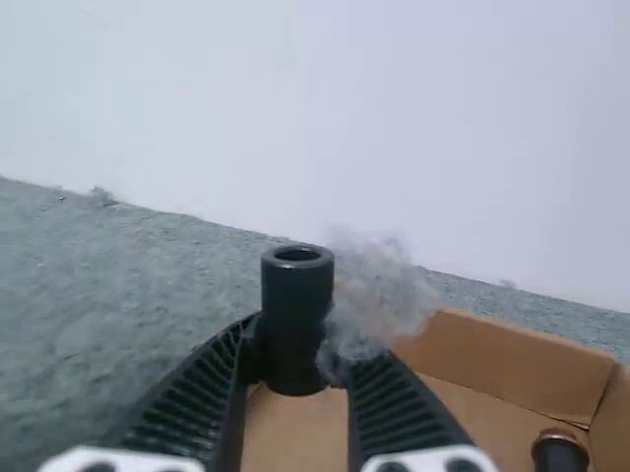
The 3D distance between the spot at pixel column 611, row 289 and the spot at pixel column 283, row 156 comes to 0.334 m.
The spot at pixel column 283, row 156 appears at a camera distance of 0.461 m.
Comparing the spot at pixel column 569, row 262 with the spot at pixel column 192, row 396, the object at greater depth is the spot at pixel column 569, row 262.
